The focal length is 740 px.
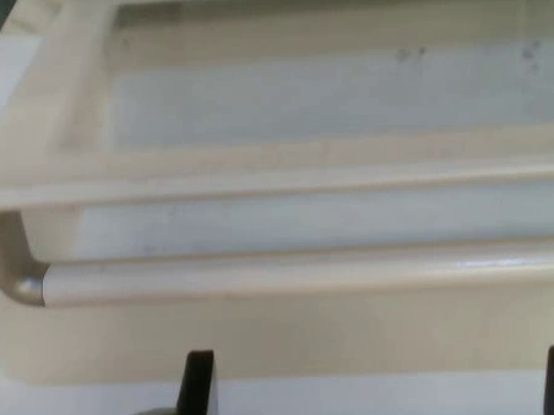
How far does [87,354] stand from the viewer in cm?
38.0

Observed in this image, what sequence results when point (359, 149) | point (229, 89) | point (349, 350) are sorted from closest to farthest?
1. point (359, 149)
2. point (349, 350)
3. point (229, 89)

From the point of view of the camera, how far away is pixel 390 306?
38.3 centimetres

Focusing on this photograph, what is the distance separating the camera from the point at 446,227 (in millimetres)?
403

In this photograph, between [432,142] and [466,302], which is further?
[466,302]

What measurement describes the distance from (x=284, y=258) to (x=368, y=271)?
3.5 cm

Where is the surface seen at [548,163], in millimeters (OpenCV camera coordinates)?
(97, -16, 274)

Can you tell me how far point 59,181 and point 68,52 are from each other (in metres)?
0.13

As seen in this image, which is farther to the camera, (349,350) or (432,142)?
(349,350)

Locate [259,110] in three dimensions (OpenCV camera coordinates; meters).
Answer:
(-0.011, -0.060, 0.462)

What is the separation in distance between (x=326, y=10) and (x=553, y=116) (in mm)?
164

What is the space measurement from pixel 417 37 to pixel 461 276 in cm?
23.3

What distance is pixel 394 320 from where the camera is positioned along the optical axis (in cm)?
37.9

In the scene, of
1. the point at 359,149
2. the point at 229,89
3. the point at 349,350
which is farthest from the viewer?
the point at 229,89

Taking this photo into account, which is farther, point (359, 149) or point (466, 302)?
point (466, 302)

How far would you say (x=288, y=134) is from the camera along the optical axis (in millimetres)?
448

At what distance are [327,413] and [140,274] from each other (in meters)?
0.12

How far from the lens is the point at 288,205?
1.382 ft

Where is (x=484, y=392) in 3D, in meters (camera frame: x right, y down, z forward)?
(0.098, 0.088, 0.353)

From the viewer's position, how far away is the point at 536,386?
353 millimetres

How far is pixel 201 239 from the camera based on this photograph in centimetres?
41.2

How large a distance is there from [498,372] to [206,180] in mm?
176

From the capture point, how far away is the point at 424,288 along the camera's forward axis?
0.992 feet
